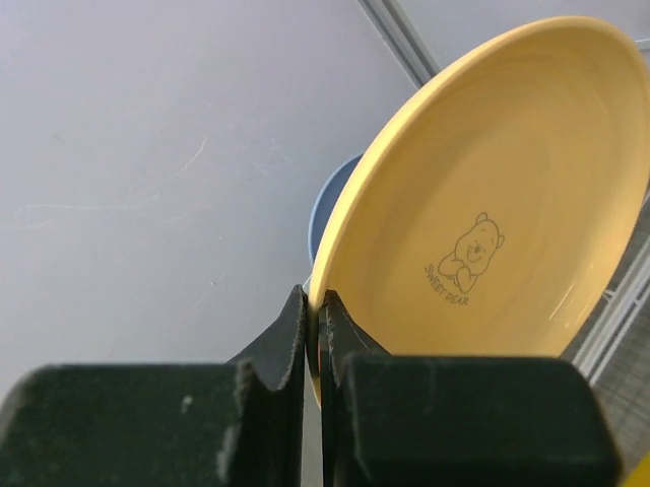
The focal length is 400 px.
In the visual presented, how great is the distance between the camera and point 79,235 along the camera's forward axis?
0.458m

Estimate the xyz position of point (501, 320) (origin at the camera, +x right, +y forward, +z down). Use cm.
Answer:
(9.4, 21.4, 4.0)

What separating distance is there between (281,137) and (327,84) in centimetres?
9.9

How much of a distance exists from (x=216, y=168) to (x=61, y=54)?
19.5 centimetres

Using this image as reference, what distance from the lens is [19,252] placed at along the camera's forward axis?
43.4 cm

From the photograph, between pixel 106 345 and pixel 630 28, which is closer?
pixel 630 28

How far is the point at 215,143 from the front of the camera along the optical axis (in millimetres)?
502

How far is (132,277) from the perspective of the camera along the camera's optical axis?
499 mm

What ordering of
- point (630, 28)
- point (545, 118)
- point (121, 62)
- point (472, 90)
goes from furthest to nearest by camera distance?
1. point (121, 62)
2. point (630, 28)
3. point (545, 118)
4. point (472, 90)

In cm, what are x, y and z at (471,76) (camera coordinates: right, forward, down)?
(5.2, 14.1, -6.0)

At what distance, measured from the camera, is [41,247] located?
1.453ft

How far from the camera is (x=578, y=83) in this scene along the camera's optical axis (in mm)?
166

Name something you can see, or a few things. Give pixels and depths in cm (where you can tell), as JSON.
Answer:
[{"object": "light blue plate", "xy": [330, 203]}, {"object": "peach-orange plate", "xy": [508, 183], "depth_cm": 18.4}]

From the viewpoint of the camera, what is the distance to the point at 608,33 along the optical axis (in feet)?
0.470

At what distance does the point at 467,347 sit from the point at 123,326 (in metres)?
0.455

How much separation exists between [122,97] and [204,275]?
0.238m

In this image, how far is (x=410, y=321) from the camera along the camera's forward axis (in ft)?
0.604
